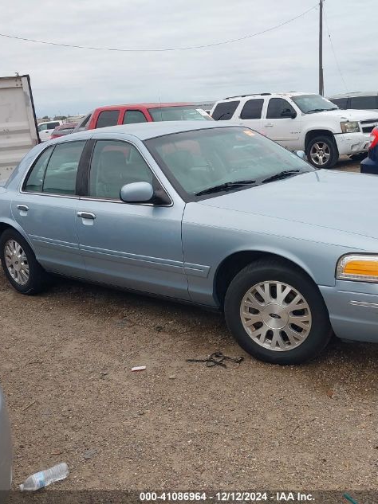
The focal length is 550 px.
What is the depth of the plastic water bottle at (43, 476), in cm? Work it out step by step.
Opposite edges: (18, 488), (68, 468)
Actual span ≈ 26.4 cm
Span in pixels = √((68 - 18)² + (488 - 468)²) = 54 px
Distance from the camera = focal length × actual span / span in pixels = 550 × 26.4 / 54 = 268.9 cm
